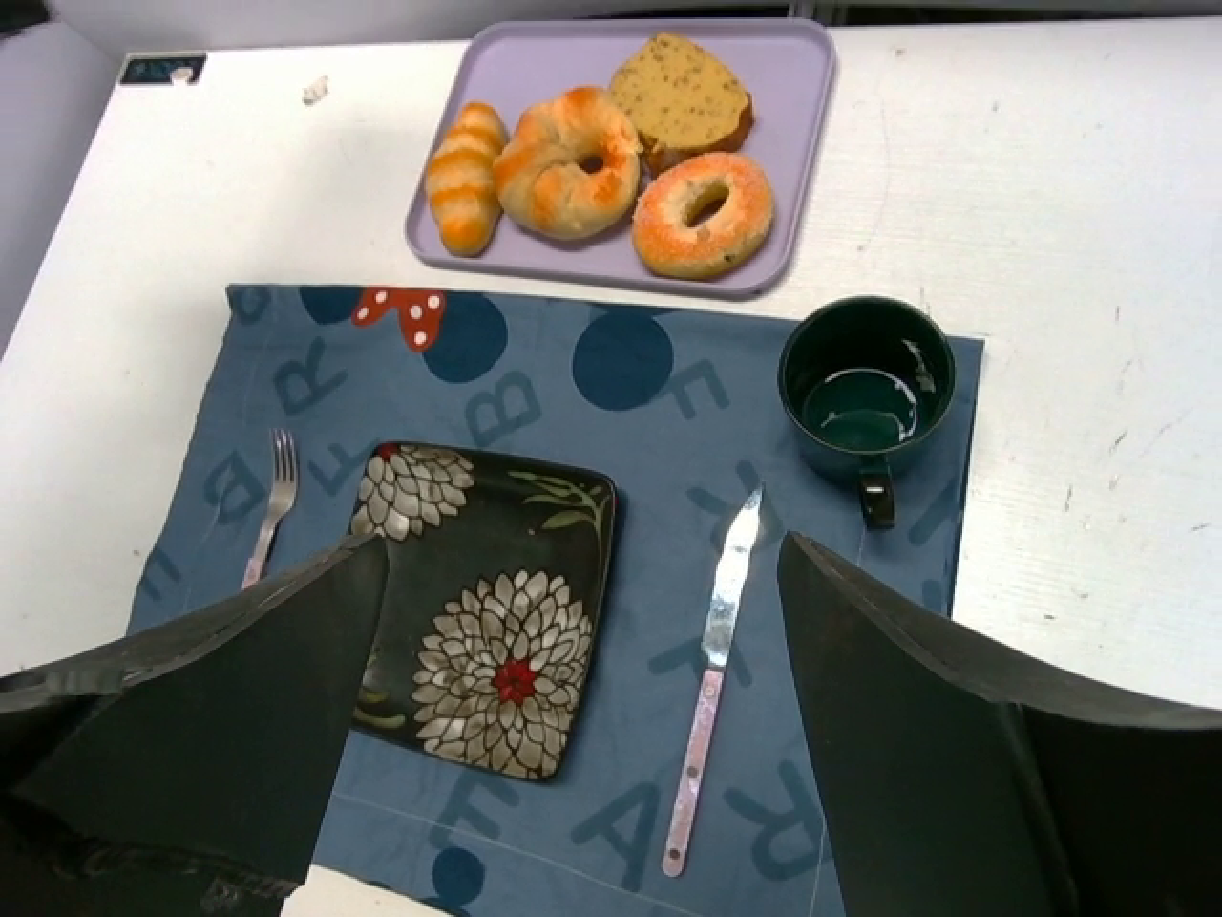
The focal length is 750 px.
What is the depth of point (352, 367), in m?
0.584
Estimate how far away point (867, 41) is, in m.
0.536
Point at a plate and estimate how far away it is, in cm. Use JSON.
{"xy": [499, 539], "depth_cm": 50.2}
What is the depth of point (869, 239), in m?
0.496
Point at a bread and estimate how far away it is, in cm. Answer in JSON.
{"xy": [684, 100], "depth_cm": 53.5}
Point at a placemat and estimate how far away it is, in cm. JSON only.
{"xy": [655, 400], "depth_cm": 50.5}
